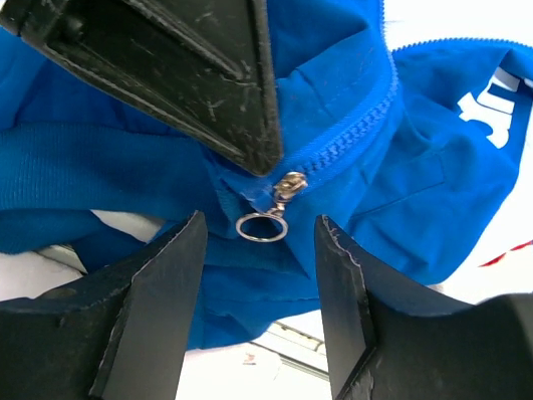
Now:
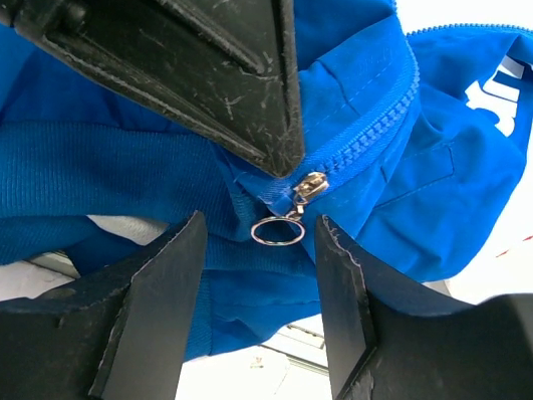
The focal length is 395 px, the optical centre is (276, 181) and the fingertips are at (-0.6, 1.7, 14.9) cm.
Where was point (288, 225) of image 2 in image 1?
[271, 221]
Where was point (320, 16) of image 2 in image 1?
[304, 29]
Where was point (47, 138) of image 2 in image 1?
[57, 137]
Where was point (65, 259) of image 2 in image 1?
[71, 252]
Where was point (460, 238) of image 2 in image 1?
[448, 245]
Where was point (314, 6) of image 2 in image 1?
[299, 20]
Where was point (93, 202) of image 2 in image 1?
[97, 198]
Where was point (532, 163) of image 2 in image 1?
[525, 175]
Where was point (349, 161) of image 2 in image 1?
[327, 163]
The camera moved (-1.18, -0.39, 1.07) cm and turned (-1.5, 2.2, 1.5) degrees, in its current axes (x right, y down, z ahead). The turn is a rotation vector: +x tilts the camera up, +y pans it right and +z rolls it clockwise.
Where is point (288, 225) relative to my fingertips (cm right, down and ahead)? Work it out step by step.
Same point in image 1: (271, 221)
Lens distortion: small
Without the rotation = (271, 221) rotated by (1.5, -2.2, -1.5) degrees = (257, 211)
Parallax in x = 257 - 288 = -31 px
Pixels from centre = 257 - 276 = -19 px
Depth = (focal length * move right - pixels from centre * move ahead) / parallax = (395 * (-1.18) - (-19) * 1.07) / (-31) = (-466.1 - (-20.33)) / (-31) = -445.77 / (-31) = 14.4 cm
Right of the camera = (x - centre x) * depth / focal length = (288 - 276) * 14.4 / 395 = 0.4 cm
Down from the camera = (y - centre y) * depth / focal length = (225 - 181) * 14.4 / 395 = 1.6 cm
From the fingertips = (right, down, depth) - fingertips = (0.4, 1.6, 14.4) - (-0.6, 1.7, 14.9) = (1.0, -0.1, -0.5) cm
If I closed now, would that point be between the fingertips? yes
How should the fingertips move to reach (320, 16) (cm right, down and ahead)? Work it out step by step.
Same point in image 1: (304, 29)
Lens distortion: small
Without the rotation = (304, 29) rotated by (1.5, -2.2, -1.5) degrees = (285, 17)
Parallax in x = 285 - 320 = -35 px
Pixels from centre = 285 - 276 = 9 px
Depth = (focal length * move right - pixels from centre * move ahead) / parallax = (395 * (-1.18) - 9 * 1.07) / (-35) = (-466.1 - 9.63) / (-35) = -475.73 / (-35) = 13.6 cm
Right of the camera = (x - centre x) * depth / focal length = (320 - 276) * 13.6 / 395 = 1.5 cm
Down from the camera = (y - centre y) * depth / focal length = (16 - 181) * 13.6 / 395 = -5.7 cm
From the fingertips = (right, down, depth) - fingertips = (1.5, -5.7, 13.6) - (-0.6, 1.7, 14.9) = (2.1, -7.4, -1.3) cm
If I closed now, would that point be between the fingertips? no
